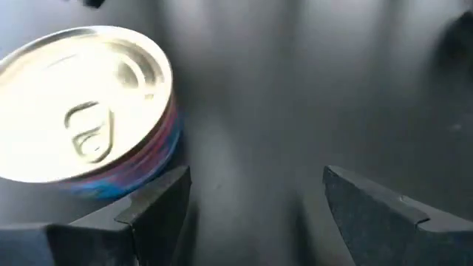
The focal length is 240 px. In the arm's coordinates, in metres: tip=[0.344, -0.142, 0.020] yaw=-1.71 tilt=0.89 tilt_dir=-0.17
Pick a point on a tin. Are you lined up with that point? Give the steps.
Tin: pixel (91, 124)
Going straight down, the gripper lands at: (255, 193)
Offset right in the picture ≈ -0.068 m
Offset up in the picture ≈ 0.013 m
Picture right, in the arm's axes = (cos(yaw), sin(yaw)) = (cos(-1.71), sin(-1.71)) = (-0.139, -0.990)
Picture up, in the arm's axes = (-sin(yaw), cos(yaw)) = (0.990, -0.139)
Move = offset right × picture right + offset up × picture up = -0.068 × (-0.139, -0.990) + 0.013 × (0.990, -0.139) = (0.022, 0.066) m
New position = tip + move = (0.344, -0.142) + (0.022, 0.066) = (0.366, -0.076) m
Length of the move = √(0.022² + 0.066²) = 0.070 m
Lined up (within 0.02 m)? 0.070 ≥ 0.02, so no
